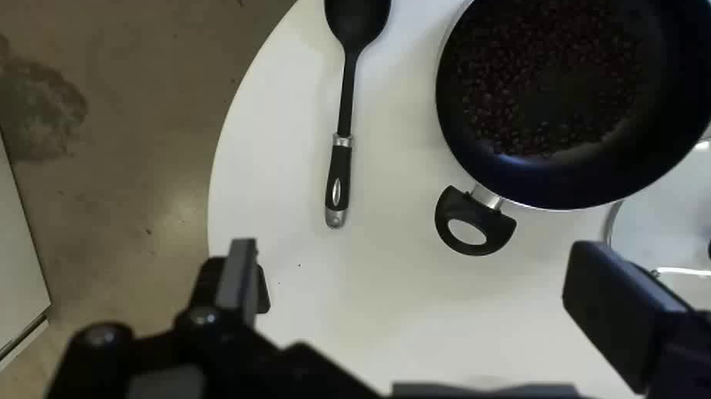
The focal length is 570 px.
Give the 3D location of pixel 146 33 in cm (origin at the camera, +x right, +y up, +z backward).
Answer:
(-57.4, 45.7, -150.9)

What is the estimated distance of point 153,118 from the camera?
1.606 metres

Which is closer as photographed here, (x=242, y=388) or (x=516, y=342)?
(x=242, y=388)

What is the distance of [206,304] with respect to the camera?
4.91 inches

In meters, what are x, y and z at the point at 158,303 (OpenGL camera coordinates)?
(-0.662, -0.350, -1.851)

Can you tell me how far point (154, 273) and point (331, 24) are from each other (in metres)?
1.401

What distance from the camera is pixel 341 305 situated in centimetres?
80.0

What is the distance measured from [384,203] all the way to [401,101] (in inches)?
5.25

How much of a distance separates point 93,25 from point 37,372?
4.416 ft

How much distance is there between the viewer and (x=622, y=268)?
0.146 metres

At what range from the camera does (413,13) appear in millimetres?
643

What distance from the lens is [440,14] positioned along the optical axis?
0.640 meters

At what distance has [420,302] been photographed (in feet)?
2.550

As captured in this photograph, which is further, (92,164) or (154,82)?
(92,164)

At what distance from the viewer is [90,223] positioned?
176.9 centimetres

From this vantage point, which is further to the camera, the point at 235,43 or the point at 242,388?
the point at 235,43

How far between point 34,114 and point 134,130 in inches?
12.81
